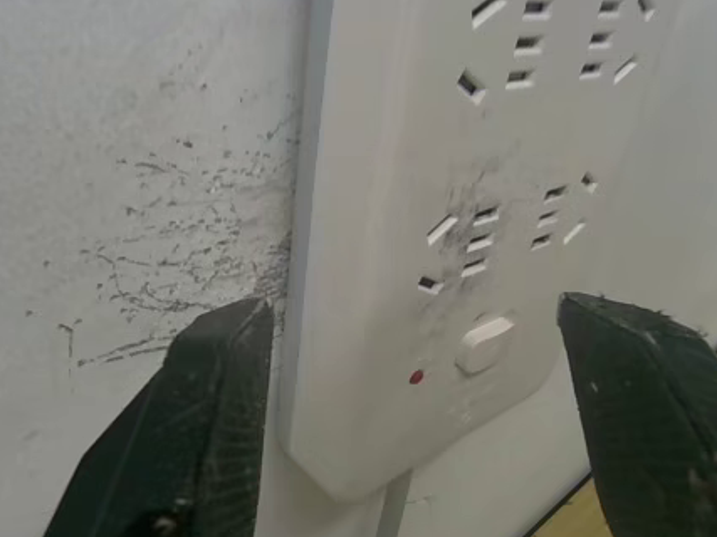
Q: distance between the spot at 423,123 and the spot at 388,289? (in inches) Number only.
=> 1.3
depth of the spot at 430,173
(in inches) Number only.
=> 4.7
depth from camera for the spot at 343,403
(in inches) Number only.
=> 5.5
